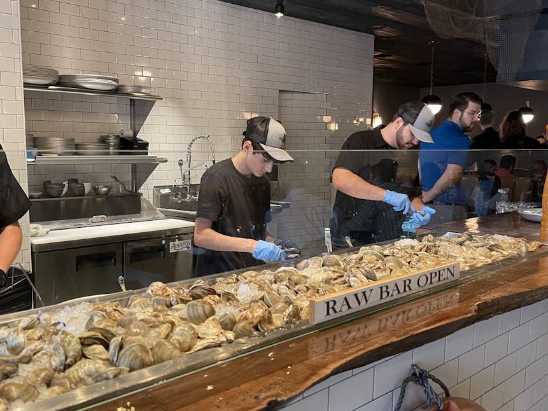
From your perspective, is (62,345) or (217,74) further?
(217,74)

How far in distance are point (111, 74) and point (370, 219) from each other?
3.35 meters

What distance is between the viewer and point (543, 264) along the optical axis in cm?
212

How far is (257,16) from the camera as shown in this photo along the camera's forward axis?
5.80 meters

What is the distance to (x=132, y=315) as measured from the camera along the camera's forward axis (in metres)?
1.13

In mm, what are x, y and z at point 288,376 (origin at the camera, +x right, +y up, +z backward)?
(27, -323, -1004)

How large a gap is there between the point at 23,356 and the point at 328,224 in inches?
50.0

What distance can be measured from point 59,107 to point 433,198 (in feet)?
10.7

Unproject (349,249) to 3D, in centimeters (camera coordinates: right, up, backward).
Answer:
(28, -16, -196)

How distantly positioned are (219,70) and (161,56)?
0.72 meters

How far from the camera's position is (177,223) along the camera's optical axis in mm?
1770

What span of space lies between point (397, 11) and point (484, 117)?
2775 millimetres

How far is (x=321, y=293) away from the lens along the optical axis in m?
1.38

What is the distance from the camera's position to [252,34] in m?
5.76

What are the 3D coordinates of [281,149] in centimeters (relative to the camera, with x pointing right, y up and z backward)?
(3, 20, -188)

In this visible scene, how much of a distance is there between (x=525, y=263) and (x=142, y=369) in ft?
5.51

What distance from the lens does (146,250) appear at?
5.41ft

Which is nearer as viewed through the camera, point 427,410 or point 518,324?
point 427,410

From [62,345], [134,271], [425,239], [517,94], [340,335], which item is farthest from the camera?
[517,94]

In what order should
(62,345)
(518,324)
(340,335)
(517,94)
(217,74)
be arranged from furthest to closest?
1. (517,94)
2. (217,74)
3. (518,324)
4. (340,335)
5. (62,345)

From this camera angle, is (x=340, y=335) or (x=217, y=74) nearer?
(x=340, y=335)

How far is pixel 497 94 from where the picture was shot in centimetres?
1131

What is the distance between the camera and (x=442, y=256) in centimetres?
182
